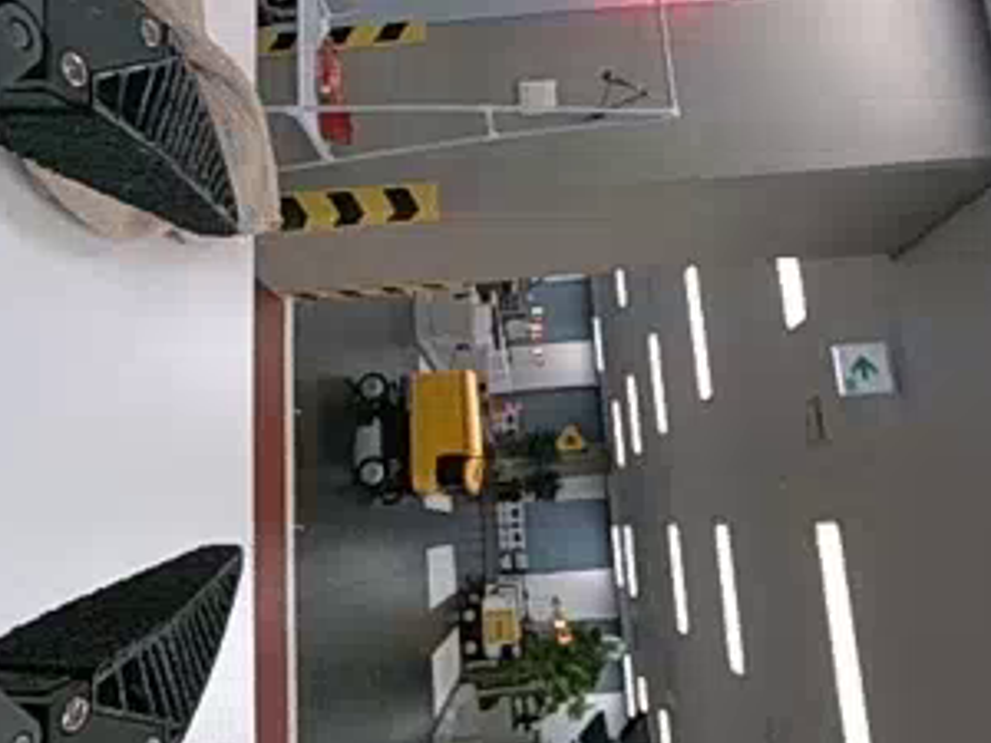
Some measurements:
Before I go further, how long is the yellow vehicle? Roughly is fine. 0.7 m.
Estimate the yellow vehicle's real width, not how big it looks in the image. Roughly is fine. 0.4 m.
